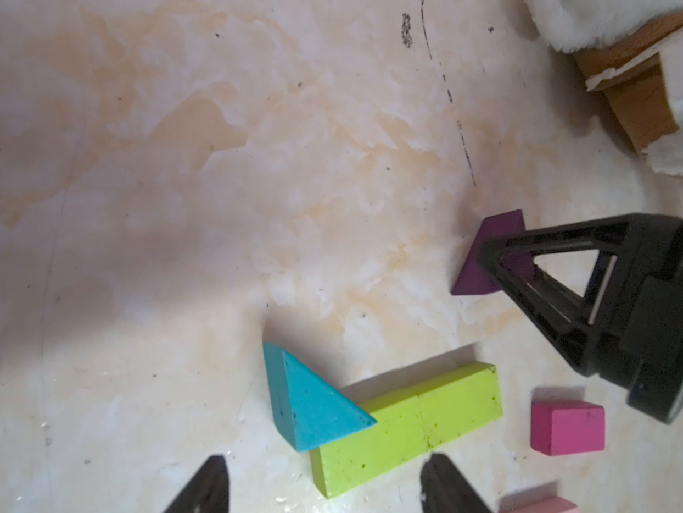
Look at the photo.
Between the point at (x=294, y=442) and the point at (x=342, y=462), the one that comes first in depth is the point at (x=294, y=442).
Between the point at (x=543, y=195) and the point at (x=146, y=329), the one that comes first in depth is the point at (x=146, y=329).
Between the point at (x=434, y=33) and the point at (x=548, y=120), the one that comes first in depth is the point at (x=434, y=33).
The camera is separated from the point at (x=623, y=105) by 11.0 inches.
Between the point at (x=543, y=195) and the point at (x=434, y=33), the distance is 5.3 inches.
Between the point at (x=342, y=462) and the point at (x=623, y=105), the distance is 11.7 inches.
